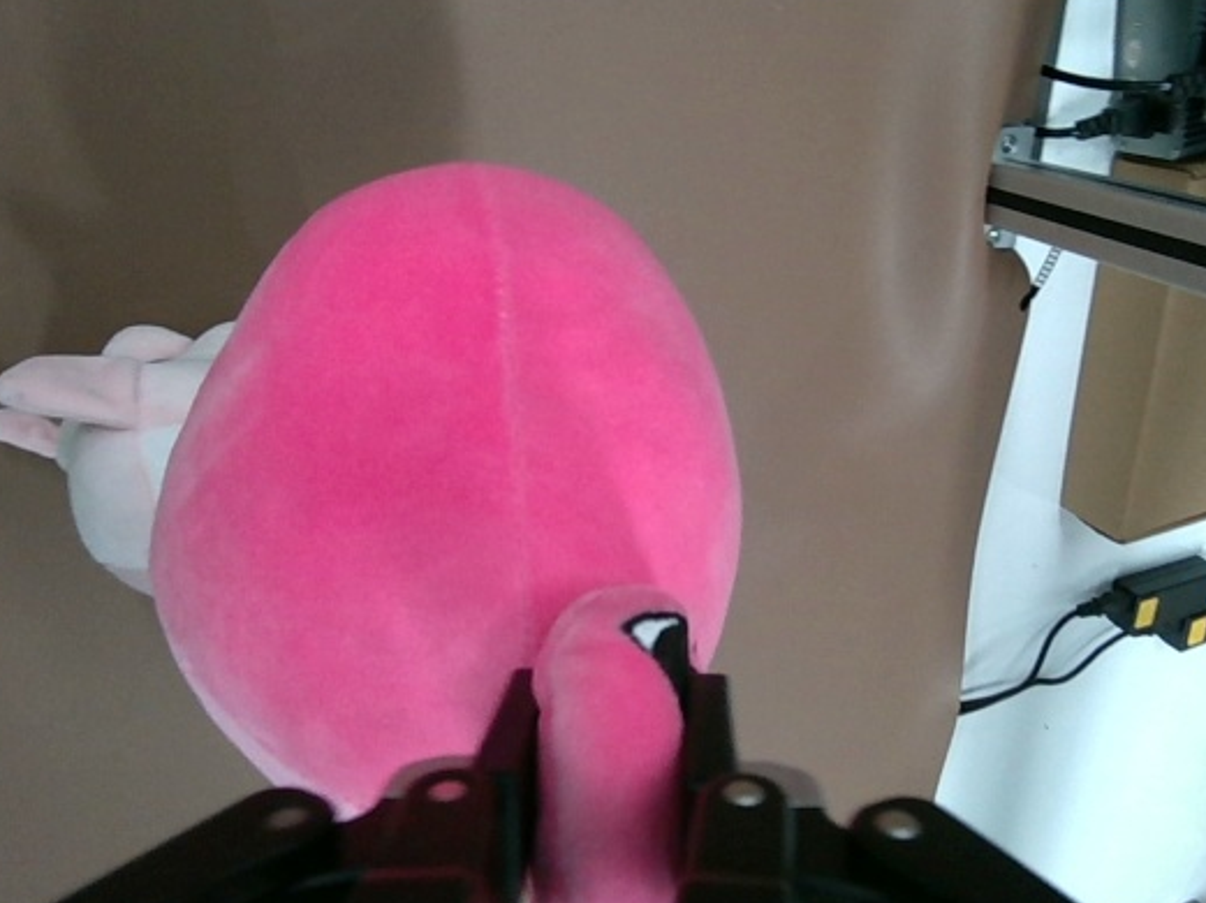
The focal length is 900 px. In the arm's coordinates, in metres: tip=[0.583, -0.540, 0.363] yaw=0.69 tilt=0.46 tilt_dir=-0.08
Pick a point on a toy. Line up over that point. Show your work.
Toy: pixel (452, 485)
Going straight down, the gripper lands at: (425, 294)
Error right in the picture ≈ -0.020 m, after correcting for the viewing angle (in raw pixels, the point is right of the landing spot)
Error up in the picture ≈ 0.043 m, after correcting for the viewing angle (in raw pixels, the point is below the landing spot)
Picture right, in the arm's axes = (cos(yaw), sin(yaw)) = (cos(0.69), sin(0.69)) = (0.771, 0.637)
Picture up, in the arm's axes = (-sin(yaw), cos(yaw)) = (-0.637, 0.771)
Move = error right × picture right + error up × picture up = -0.020 × (0.771, 0.637) + 0.043 × (-0.637, 0.771) = (-0.043, 0.020) m
Goal = tip + move = (0.583, -0.540) + (-0.043, 0.020) = (0.540, -0.520) m
Length of the move = √((-0.043)² + 0.020²) = 0.047 m
Already lined up (within 0.02 m)? 0.047 ≥ 0.02, so no
